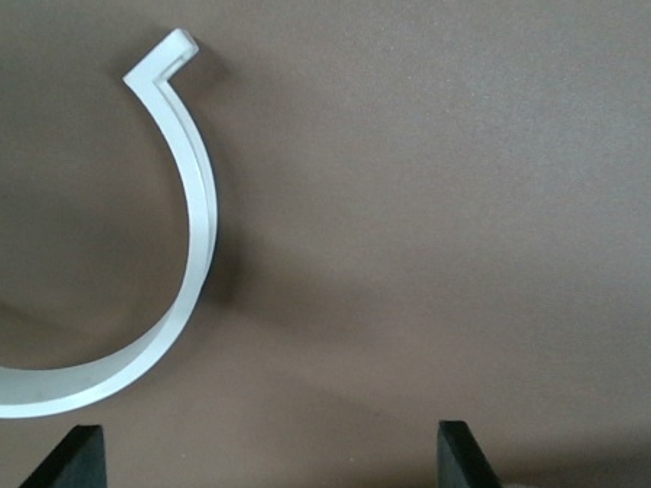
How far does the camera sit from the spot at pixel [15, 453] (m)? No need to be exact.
0.25 m
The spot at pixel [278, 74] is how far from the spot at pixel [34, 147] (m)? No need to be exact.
0.10 m
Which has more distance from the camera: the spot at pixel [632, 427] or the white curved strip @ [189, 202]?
the spot at pixel [632, 427]
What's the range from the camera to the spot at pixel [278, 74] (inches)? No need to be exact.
8 in
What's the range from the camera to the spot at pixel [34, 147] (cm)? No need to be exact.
21 cm
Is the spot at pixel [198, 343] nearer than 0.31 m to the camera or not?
yes
